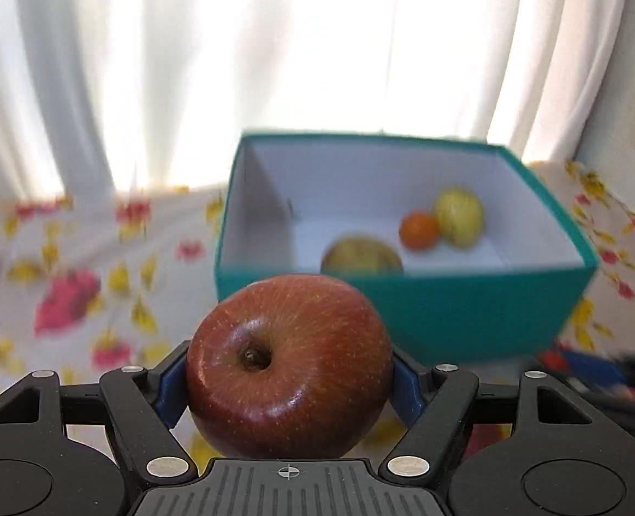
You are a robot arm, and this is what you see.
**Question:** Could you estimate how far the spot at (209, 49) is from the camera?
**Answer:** 39.2 cm or so.

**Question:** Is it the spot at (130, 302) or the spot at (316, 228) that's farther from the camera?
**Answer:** It would be the spot at (316, 228).

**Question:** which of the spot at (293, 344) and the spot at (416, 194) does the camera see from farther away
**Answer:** The spot at (416, 194), I'd say.

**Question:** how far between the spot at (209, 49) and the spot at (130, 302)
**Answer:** Close to 27.8 cm.

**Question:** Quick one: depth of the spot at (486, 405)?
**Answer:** Maybe 9.0 cm.

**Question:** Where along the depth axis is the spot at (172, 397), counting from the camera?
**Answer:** The camera is 10.5 cm from the spot at (172, 397).

